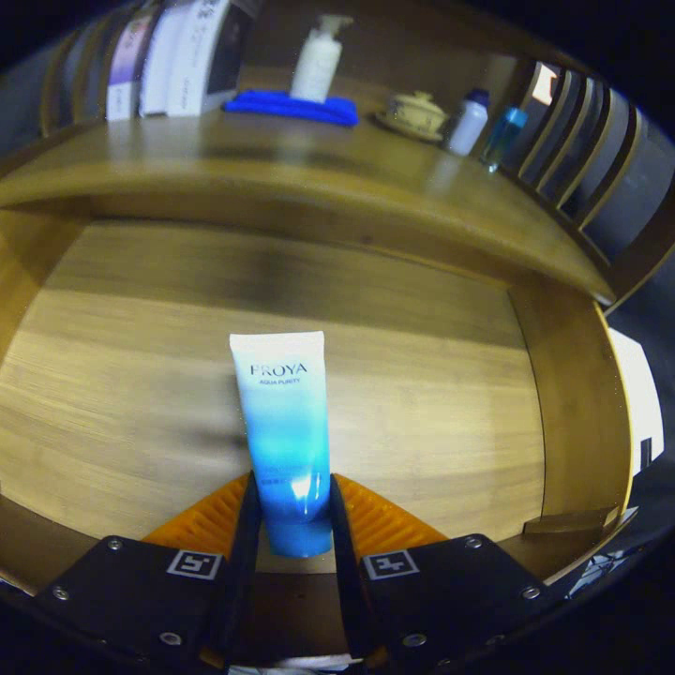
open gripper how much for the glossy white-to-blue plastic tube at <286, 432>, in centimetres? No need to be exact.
Maybe 3 centimetres.
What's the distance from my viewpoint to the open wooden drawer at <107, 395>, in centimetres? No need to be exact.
The camera is 17 centimetres from the open wooden drawer at <107, 395>.
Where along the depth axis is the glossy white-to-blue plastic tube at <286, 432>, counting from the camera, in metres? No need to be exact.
Depth: 0.12 metres.
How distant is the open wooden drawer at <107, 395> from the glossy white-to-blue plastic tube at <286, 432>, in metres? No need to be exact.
I'd say 0.13 metres.
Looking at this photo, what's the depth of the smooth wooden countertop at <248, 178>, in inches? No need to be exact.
5 inches or so.
